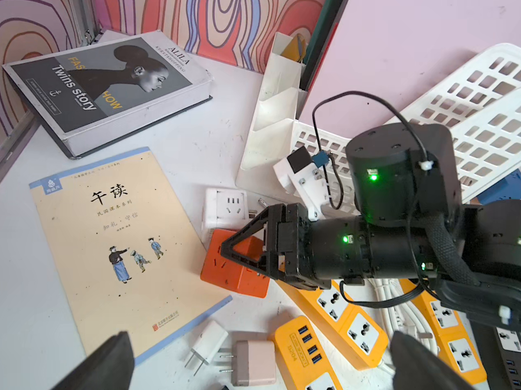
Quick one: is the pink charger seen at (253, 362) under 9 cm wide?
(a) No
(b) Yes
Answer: b
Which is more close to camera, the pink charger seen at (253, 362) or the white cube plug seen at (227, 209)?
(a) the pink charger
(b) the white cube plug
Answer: a
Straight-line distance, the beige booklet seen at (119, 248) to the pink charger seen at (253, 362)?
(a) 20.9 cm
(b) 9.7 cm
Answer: a
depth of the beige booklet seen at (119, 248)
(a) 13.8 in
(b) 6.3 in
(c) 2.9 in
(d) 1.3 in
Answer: a
